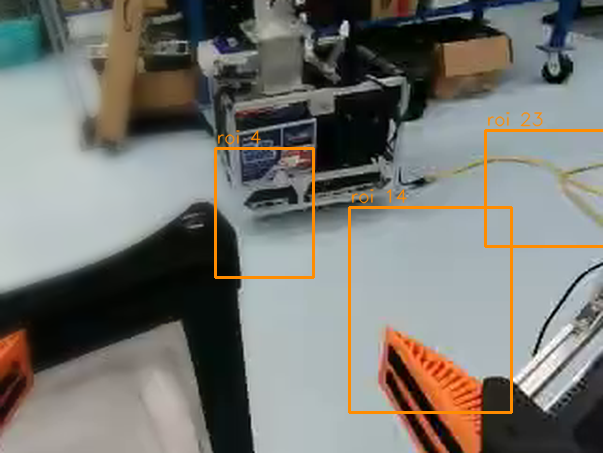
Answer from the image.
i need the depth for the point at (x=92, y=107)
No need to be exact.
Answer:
256 cm
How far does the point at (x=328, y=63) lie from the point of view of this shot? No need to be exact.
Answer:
149 cm
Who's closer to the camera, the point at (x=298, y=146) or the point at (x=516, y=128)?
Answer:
the point at (x=298, y=146)
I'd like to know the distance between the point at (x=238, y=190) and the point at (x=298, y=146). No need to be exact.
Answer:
24 cm
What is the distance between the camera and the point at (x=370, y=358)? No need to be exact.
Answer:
112 cm
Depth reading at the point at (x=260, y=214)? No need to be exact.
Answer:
155 cm
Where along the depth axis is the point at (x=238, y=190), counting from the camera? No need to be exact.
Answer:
148 cm
